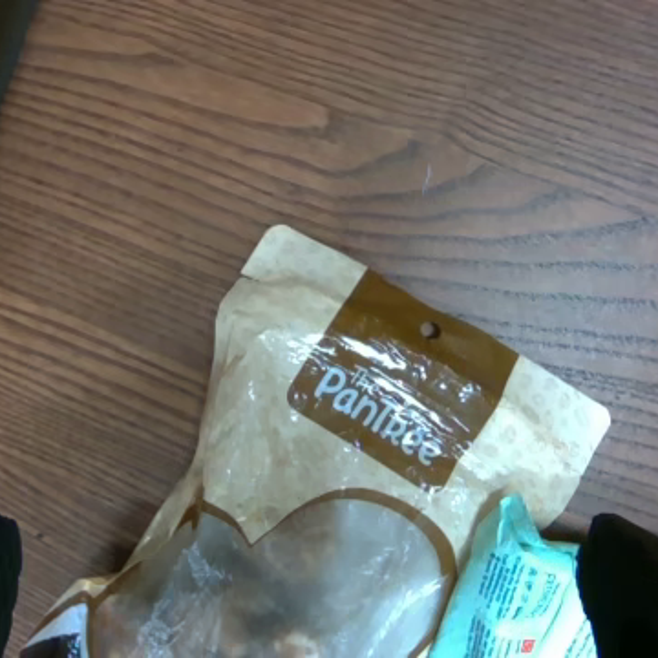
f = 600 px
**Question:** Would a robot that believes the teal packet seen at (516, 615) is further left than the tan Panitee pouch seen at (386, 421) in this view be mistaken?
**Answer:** Yes.

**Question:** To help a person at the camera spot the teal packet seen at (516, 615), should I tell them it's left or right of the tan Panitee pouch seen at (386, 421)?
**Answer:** Right.

